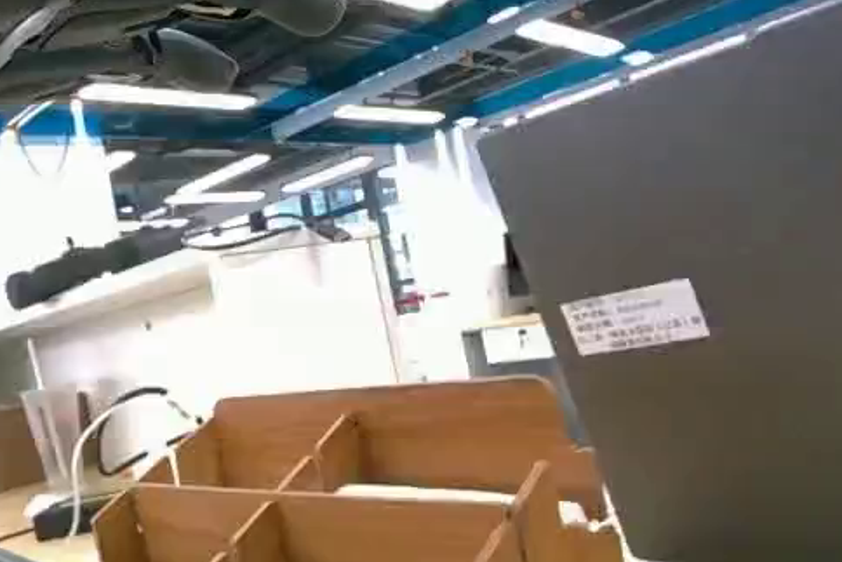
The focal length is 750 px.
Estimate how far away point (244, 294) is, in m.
0.62
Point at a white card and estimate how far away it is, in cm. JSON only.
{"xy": [649, 315], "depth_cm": 34.1}
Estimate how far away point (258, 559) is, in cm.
25.8
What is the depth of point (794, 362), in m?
0.31
